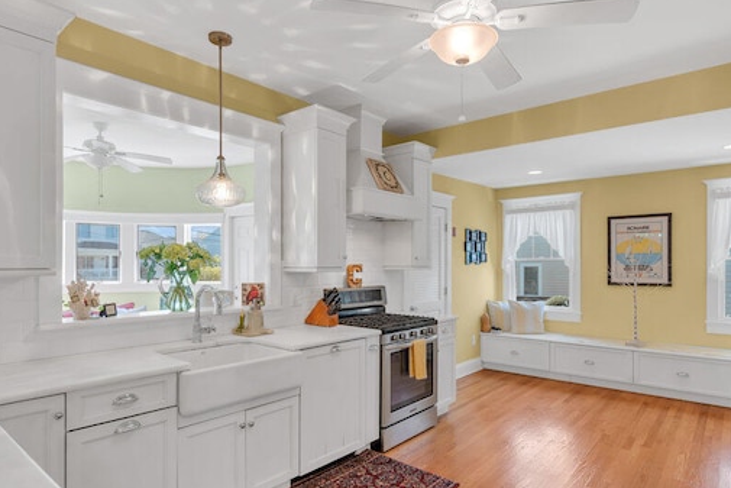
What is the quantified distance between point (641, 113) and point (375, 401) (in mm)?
2824

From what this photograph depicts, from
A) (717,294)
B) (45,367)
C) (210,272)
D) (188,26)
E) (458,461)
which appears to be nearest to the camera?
(45,367)

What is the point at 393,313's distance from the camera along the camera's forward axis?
4.53 meters

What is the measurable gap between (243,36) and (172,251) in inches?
52.8

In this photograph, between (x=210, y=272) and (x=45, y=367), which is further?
(x=210, y=272)

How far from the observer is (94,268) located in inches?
245

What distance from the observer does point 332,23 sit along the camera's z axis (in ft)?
8.80

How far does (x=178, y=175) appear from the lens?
6.56m

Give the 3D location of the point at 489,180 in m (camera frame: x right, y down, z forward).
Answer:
(1.54, -0.78, 5.83)

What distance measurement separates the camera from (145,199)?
6.49 m

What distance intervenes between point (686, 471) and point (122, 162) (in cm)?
569

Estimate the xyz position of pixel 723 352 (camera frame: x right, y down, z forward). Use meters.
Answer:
(3.58, 1.09, 4.64)

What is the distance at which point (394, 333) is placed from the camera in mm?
3515

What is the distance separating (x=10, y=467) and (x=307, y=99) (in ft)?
10.8

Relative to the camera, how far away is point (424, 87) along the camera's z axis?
3566 mm

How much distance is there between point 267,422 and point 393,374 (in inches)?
45.3

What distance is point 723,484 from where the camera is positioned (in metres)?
2.90

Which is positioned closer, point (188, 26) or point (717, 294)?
point (188, 26)

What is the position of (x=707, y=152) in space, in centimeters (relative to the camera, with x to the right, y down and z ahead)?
(317, -84, 440)

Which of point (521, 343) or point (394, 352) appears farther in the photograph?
point (521, 343)

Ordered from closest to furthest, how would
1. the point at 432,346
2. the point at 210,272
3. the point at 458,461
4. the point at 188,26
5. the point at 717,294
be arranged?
1. the point at 188,26
2. the point at 458,461
3. the point at 432,346
4. the point at 717,294
5. the point at 210,272

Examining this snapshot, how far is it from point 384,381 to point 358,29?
2.35 m

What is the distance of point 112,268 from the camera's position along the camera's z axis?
6341 mm
